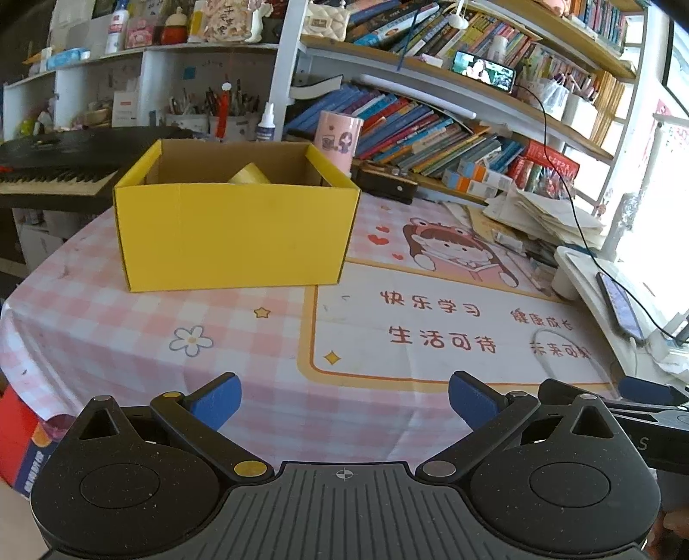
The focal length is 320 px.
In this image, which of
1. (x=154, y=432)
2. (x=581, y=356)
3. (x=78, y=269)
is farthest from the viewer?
(x=581, y=356)

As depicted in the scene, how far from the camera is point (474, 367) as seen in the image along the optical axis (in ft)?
1.029

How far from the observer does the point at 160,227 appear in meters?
0.257

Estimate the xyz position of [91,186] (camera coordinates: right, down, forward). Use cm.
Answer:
(-48.9, -21.2, 44.7)

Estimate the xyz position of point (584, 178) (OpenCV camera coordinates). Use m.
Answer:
(0.767, -0.380, 0.774)

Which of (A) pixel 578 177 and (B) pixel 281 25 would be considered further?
(A) pixel 578 177

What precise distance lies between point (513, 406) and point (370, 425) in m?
0.207

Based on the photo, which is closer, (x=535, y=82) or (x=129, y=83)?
(x=535, y=82)

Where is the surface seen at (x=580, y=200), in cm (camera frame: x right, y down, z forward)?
(74.7, -30.8, 79.2)

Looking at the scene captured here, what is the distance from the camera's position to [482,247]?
1.925 ft

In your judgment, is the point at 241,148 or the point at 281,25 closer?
the point at 241,148

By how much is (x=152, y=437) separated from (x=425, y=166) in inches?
33.42

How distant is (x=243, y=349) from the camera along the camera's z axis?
26.9 centimetres

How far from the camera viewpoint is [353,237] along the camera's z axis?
0.486 meters

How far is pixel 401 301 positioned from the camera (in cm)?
37.9

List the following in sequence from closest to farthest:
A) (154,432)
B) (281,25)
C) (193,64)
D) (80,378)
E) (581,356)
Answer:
(154,432) → (80,378) → (581,356) → (281,25) → (193,64)

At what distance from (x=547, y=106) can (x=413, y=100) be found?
34.8cm

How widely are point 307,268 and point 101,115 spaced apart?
99.6 cm

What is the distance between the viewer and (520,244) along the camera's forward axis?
63.1 cm

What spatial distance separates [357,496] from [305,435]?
247 mm

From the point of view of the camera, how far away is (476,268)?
507 mm

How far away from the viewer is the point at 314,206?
0.988 ft

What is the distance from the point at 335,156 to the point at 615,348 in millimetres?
591
